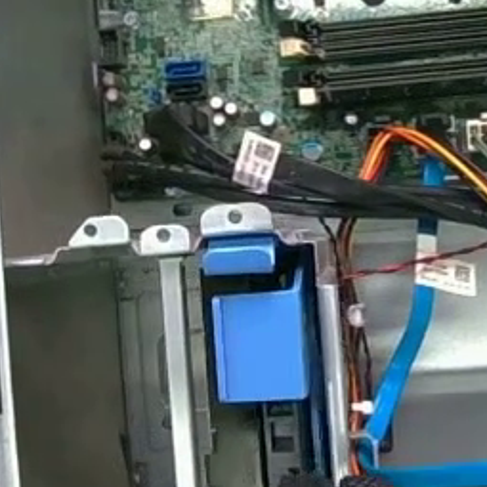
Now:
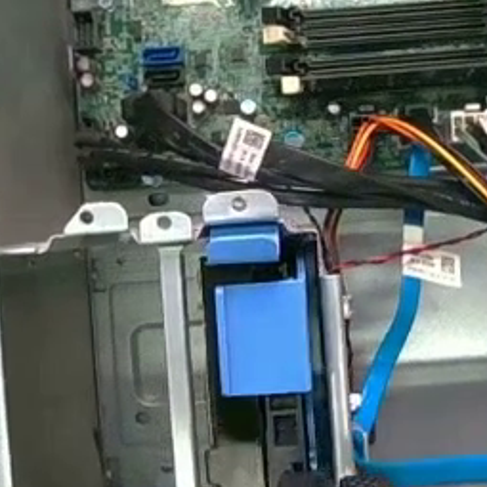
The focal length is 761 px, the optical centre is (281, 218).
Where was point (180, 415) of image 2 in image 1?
[181, 421]
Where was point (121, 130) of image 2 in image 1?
[145, 143]
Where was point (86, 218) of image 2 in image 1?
[90, 231]
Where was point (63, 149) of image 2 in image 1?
[89, 162]
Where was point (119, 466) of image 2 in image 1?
[147, 471]
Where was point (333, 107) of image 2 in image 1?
[350, 118]
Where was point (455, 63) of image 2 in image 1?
[472, 73]
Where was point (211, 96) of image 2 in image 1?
[231, 108]
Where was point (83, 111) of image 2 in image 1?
[109, 125]
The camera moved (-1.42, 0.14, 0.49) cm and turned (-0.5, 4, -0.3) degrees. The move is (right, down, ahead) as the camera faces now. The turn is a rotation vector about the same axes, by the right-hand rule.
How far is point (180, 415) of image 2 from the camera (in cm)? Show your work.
In image 1: (181, 421)
Lens distortion: small
With the camera's turn undone = (181, 421) rotated by (0.5, -4, 0.3) degrees = (126, 416)
Shift in x = 126 - 180 = -54 px
Pixels from centre = 126 - 281 = -155 px
Depth = (focal length * move right - pixels from centre * move ahead) / shift = (761 * (-1.42) - (-155) * 0.49) / (-54) = (-1080.62 - (-75.95)) / (-54) = -1004.67 / (-54) = 18.6 cm
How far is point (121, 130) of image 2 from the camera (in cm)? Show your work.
In image 1: (145, 143)
Lens distortion: small
With the camera's turn undone = (145, 143) rotated by (0.5, -4, 0.3) degrees = (90, 134)
Shift in x = 90 - 121 = -31 px
Pixels from centre = 90 - 281 = -191 px
Depth = (focal length * move right - pixels from centre * move ahead) / shift = (761 * (-1.42) - (-191) * 0.49) / (-31) = (-1080.62 - (-93.59)) / (-31) = -987.03 / (-31) = 31.8 cm
